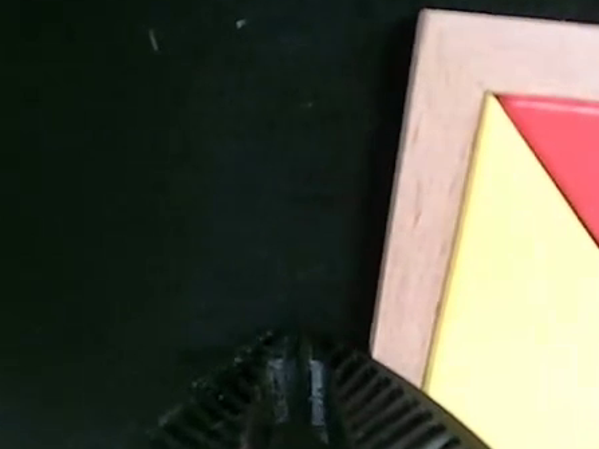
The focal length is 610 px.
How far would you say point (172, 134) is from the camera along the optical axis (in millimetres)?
106

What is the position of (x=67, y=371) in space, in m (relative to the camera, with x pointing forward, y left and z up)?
(0.129, 0.048, -0.031)

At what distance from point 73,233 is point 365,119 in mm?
58

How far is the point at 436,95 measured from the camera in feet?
0.319

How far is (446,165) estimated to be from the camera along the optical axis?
102 millimetres

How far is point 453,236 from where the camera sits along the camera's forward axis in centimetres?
10.6

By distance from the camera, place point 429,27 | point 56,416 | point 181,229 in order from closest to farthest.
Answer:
1. point 429,27
2. point 181,229
3. point 56,416

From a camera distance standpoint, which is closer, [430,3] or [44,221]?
[430,3]

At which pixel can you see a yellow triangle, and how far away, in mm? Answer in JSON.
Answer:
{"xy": [543, 326], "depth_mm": 113}

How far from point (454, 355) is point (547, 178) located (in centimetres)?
3.9

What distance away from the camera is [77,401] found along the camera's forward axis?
5.23 inches

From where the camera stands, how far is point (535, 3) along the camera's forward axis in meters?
0.093

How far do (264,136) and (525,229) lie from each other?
0.159ft

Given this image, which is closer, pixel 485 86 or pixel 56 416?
pixel 485 86

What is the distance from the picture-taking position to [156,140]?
0.107 m

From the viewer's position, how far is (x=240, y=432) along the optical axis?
0.310ft

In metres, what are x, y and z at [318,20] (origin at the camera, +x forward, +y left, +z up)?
(0.097, -0.003, 0.032)

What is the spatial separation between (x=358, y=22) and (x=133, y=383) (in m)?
0.086
